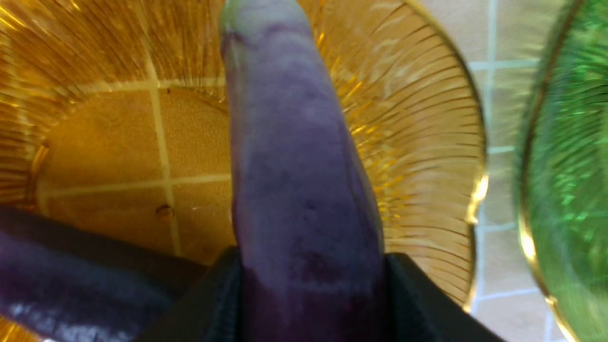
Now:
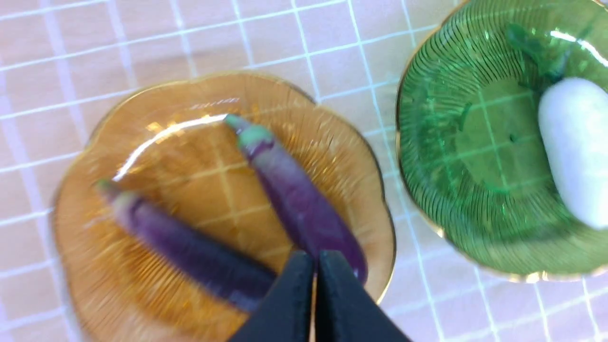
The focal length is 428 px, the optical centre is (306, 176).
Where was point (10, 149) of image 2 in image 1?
out of view
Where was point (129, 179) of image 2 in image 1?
out of view
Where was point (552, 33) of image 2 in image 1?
out of view
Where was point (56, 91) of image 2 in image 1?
out of view
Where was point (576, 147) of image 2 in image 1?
out of view
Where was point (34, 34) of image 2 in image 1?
out of view
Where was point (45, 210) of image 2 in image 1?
out of view
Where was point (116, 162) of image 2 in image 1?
out of view
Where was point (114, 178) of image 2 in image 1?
out of view
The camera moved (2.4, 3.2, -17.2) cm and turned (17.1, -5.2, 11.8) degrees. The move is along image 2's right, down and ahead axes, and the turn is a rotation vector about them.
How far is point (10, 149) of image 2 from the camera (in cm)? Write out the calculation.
Same point in image 1: out of view, so can't triangulate
Estimated depth ≈ 32.8 cm
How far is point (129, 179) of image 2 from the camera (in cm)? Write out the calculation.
Same point in image 1: out of view, so can't triangulate
Estimated depth ≈ 32.7 cm
